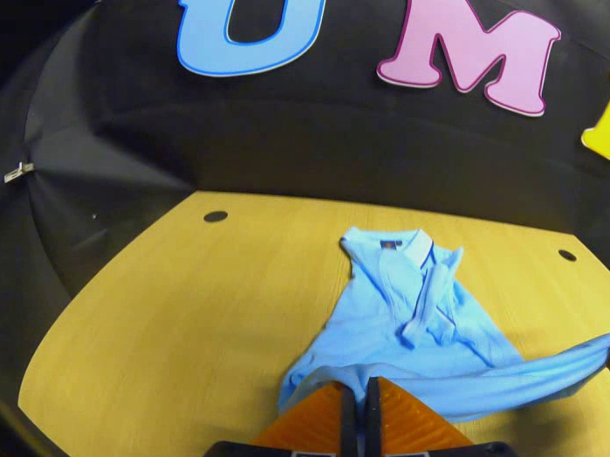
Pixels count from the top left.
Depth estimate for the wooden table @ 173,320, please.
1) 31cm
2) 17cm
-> 1)
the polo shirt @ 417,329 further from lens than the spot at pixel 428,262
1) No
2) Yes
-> 1)
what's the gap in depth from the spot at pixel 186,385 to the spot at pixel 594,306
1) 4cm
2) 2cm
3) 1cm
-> 1)
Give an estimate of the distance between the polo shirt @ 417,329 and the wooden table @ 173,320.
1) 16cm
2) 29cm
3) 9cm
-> 2)
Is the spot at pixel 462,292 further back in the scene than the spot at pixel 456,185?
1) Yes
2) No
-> 2)
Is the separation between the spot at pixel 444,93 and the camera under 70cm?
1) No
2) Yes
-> 2)
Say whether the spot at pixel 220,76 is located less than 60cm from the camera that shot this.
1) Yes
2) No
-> 1)
